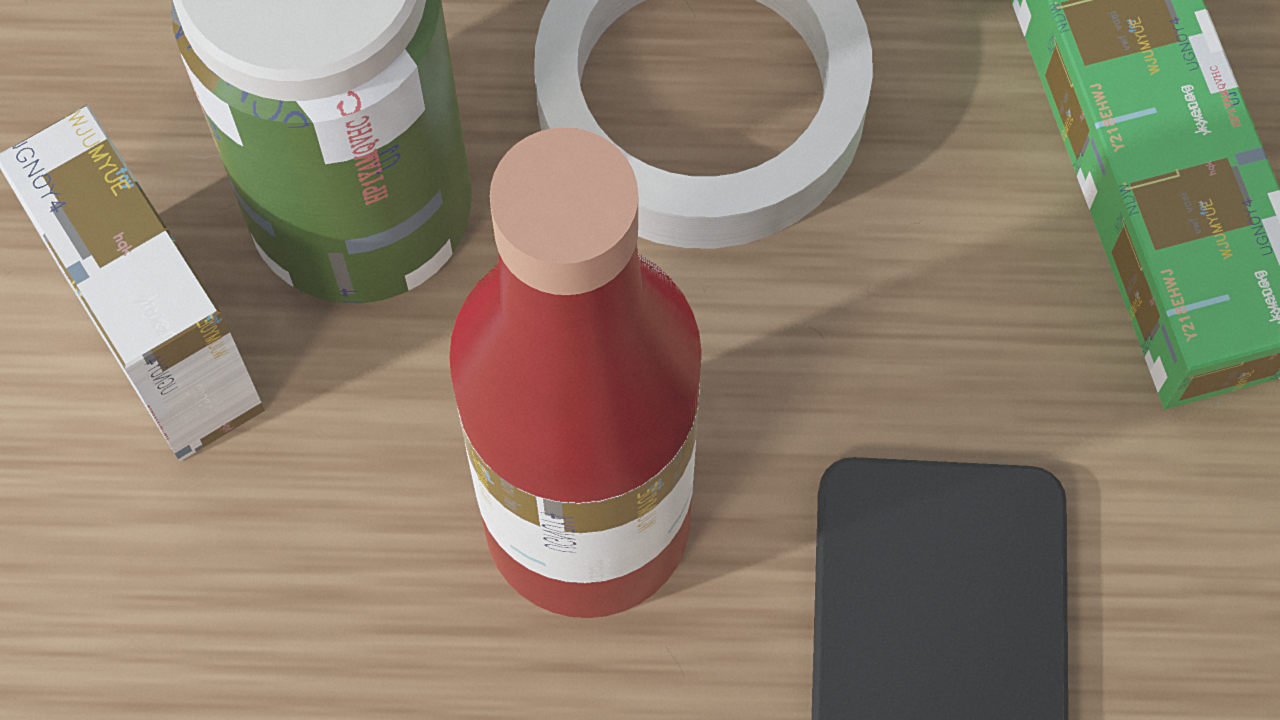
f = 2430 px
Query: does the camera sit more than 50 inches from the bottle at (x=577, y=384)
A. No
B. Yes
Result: A.
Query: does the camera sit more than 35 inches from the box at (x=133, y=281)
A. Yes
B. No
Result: B.
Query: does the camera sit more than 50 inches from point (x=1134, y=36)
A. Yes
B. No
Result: B.
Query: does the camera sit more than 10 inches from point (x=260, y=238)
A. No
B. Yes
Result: B.
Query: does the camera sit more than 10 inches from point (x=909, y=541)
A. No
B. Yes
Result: B.
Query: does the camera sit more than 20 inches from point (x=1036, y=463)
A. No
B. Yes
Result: B.
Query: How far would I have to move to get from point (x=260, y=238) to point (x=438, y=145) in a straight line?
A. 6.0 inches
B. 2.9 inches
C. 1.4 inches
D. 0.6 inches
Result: B.
